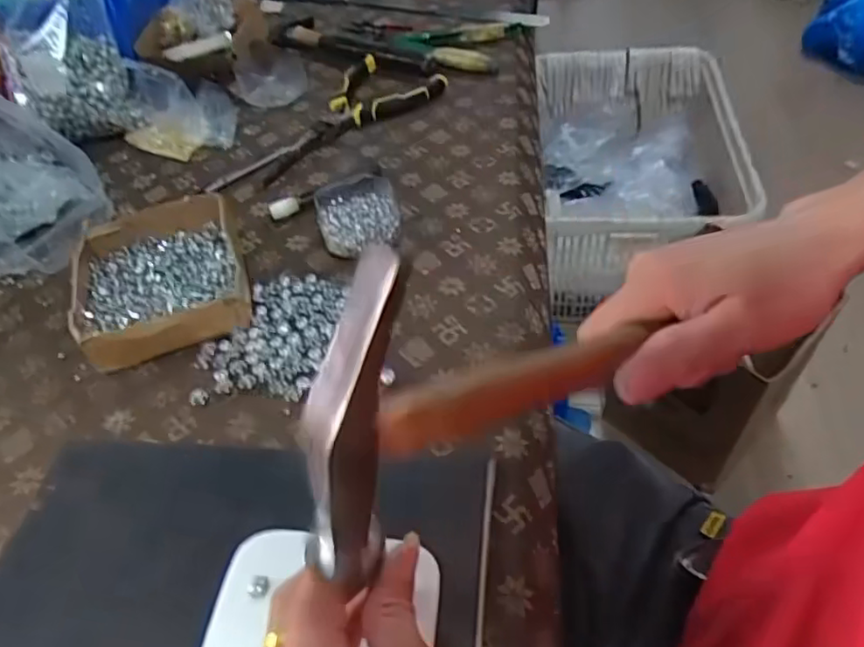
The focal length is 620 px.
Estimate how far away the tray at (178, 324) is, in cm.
51.3
